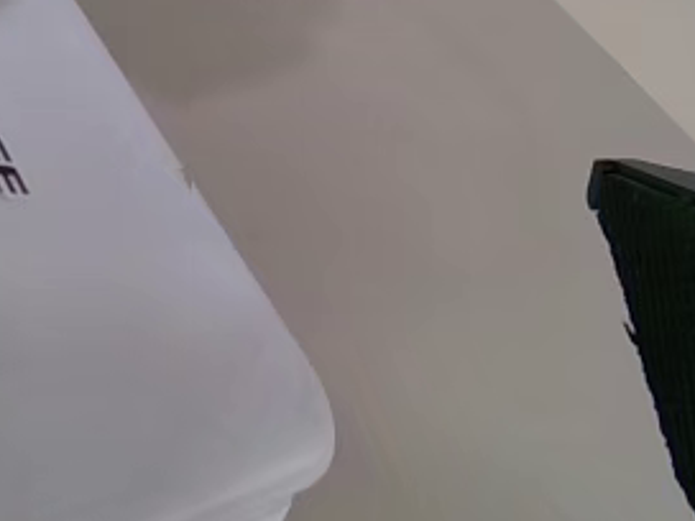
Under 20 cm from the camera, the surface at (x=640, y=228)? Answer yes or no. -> yes
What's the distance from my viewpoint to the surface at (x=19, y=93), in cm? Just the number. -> 21.0
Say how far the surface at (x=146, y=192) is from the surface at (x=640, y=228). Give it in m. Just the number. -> 0.131
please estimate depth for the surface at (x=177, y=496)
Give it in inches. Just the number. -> 6.9
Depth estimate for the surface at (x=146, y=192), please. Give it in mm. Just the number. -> 210
